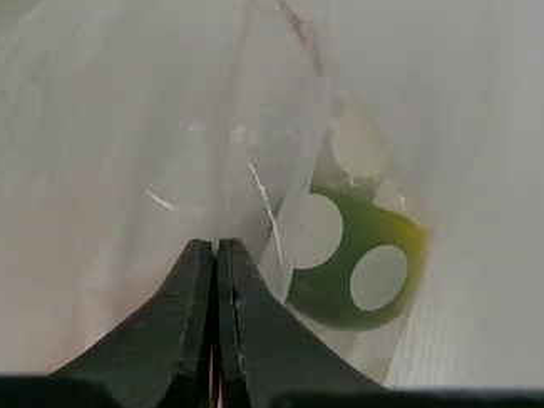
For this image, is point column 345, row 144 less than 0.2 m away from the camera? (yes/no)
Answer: no
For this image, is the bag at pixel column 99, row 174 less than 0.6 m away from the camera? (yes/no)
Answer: yes
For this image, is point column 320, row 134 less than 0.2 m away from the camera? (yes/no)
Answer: no
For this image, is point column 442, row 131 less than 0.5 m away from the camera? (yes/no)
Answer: yes
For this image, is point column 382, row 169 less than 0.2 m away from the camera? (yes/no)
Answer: no
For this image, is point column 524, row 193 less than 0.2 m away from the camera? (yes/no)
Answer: no
